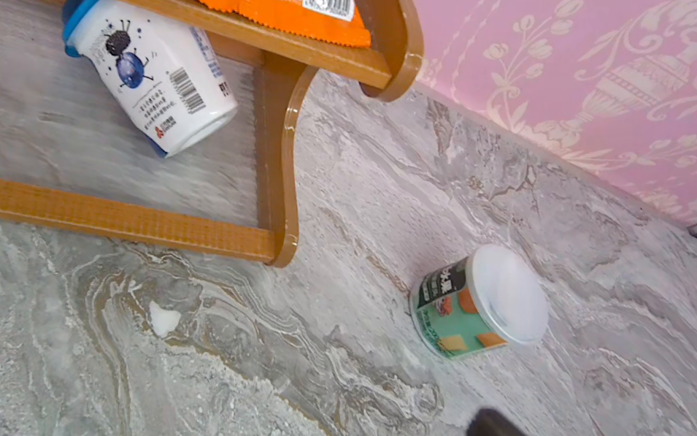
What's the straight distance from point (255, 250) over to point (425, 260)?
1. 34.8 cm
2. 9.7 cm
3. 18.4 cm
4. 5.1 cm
3
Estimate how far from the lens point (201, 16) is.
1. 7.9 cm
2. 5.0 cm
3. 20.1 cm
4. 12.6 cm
3
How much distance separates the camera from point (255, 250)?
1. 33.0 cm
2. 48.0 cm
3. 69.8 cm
1
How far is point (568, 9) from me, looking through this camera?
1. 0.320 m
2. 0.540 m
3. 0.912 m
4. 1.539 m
2
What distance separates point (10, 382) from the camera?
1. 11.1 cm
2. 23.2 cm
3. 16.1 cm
2
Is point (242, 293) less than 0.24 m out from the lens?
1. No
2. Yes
1
